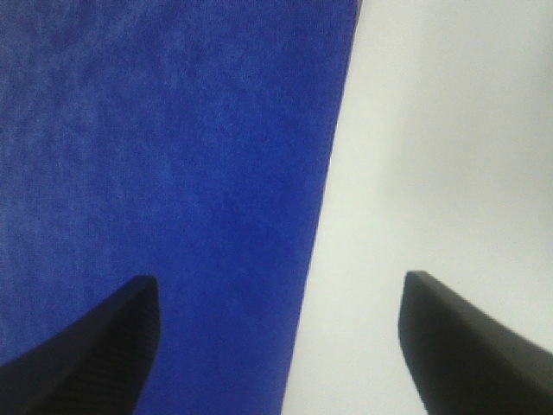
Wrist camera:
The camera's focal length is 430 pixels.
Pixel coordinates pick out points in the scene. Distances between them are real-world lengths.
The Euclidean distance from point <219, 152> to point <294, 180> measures 6 centimetres.
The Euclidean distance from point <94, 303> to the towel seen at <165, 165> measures 14 centimetres.
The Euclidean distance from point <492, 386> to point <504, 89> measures 20 centimetres.
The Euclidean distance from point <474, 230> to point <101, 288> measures 29 centimetres.
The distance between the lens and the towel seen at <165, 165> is 32 centimetres.
